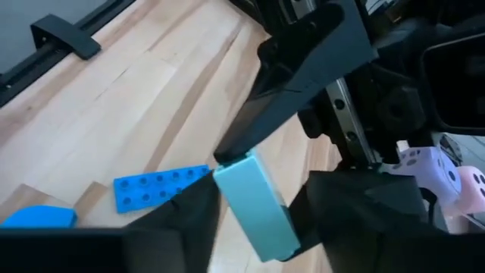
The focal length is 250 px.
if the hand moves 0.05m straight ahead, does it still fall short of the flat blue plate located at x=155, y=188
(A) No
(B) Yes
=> (B)
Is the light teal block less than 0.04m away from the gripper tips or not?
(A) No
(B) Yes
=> (B)
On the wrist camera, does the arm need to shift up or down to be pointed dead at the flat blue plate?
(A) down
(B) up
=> (A)
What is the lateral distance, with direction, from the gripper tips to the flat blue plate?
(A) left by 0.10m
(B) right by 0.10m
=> (A)
